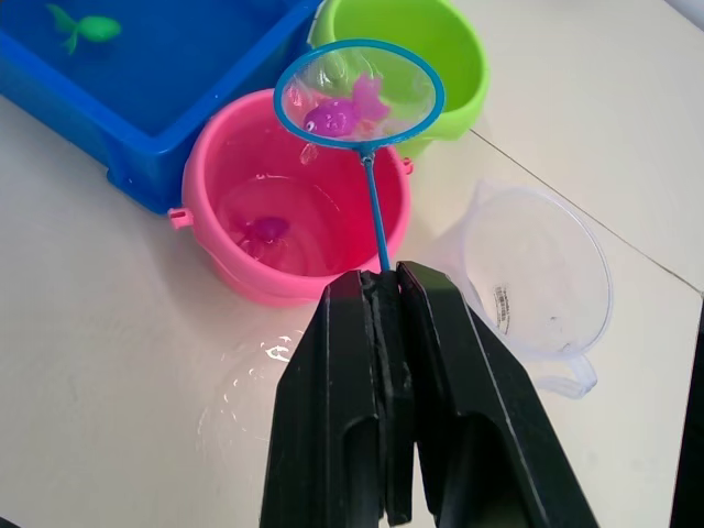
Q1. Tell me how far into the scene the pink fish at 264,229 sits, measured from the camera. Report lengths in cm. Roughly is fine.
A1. Its depth is about 27 cm.

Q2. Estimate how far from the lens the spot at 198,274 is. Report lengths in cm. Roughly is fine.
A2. Roughly 26 cm from the viewpoint.

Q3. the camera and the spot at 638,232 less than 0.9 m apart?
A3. Yep.

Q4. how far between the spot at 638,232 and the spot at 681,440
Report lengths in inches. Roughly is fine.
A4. About 7 in apart.

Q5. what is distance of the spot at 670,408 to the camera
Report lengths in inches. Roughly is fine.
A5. Close to 14 in.

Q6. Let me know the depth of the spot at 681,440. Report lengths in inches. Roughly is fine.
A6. About 14 in.

